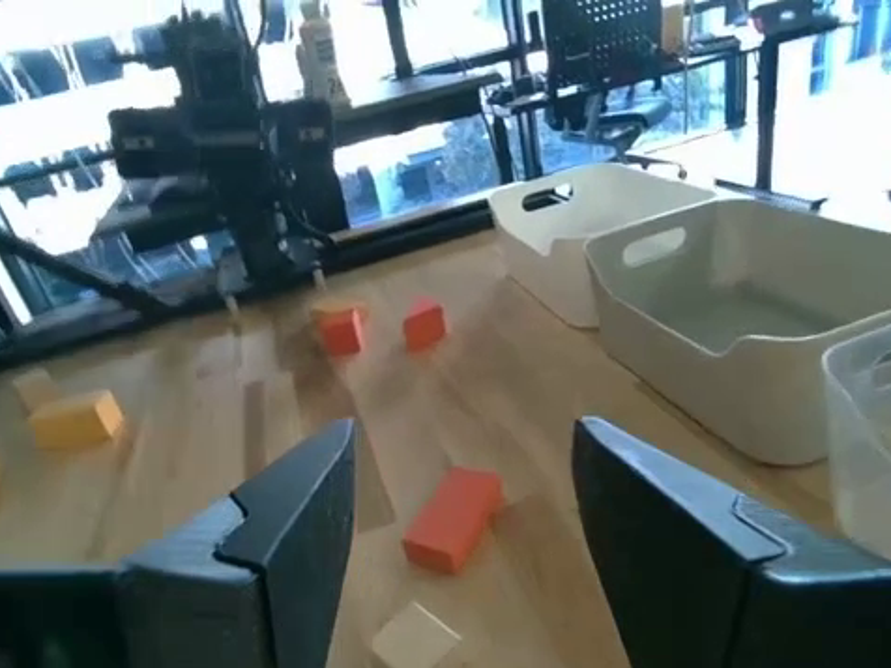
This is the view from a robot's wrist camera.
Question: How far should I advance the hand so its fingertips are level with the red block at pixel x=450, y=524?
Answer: 163 mm.

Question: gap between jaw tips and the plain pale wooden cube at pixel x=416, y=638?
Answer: 201 mm.

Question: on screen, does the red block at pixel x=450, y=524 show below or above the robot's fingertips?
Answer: Below.

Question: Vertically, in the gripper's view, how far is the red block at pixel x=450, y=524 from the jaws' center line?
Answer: Down 143 mm.

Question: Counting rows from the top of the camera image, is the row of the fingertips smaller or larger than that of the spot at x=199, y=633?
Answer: Smaller.

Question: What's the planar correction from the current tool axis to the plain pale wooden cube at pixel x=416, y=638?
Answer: Left 9 mm; down 166 mm.

